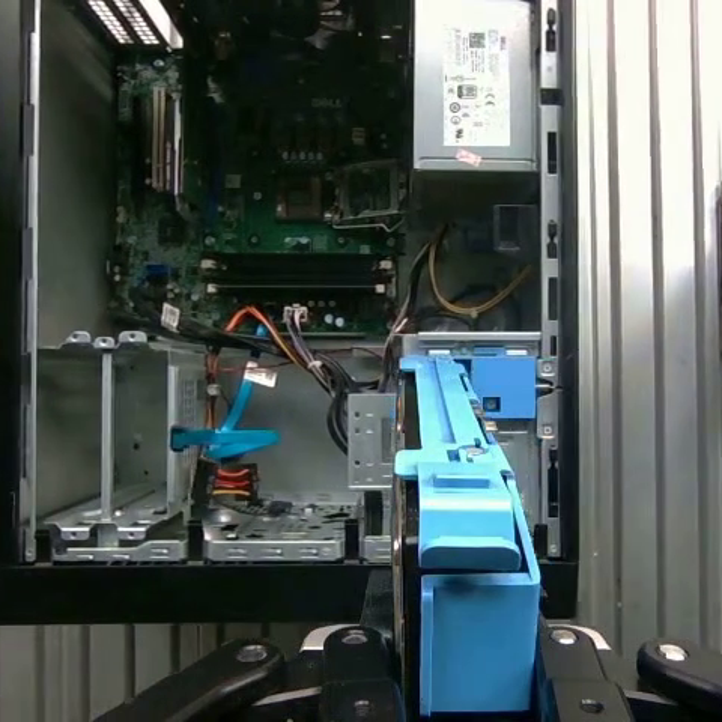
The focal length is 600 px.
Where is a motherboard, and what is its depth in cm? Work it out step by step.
Location: (260, 173)
Opposite edges: (254, 302), (266, 42)
Size in pixels = sqrt((266 - 254)^2 + (302 - 42)^2) = 260 px
Real size: about 20.6 cm
Distance from the camera = focal length * real size / size in pixels = 600 * 20.6 / 260 = 47.5 cm
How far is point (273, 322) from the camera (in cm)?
47.0
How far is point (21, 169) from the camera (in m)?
0.357
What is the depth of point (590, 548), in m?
0.539
